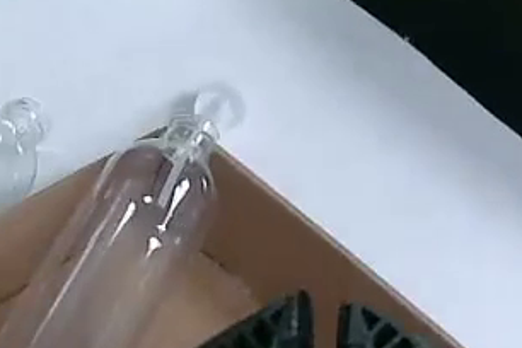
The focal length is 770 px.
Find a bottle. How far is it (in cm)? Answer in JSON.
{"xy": [63, 345], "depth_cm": 28.4}
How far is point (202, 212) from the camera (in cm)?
30.6
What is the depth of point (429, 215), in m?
0.414
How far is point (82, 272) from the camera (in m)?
0.300
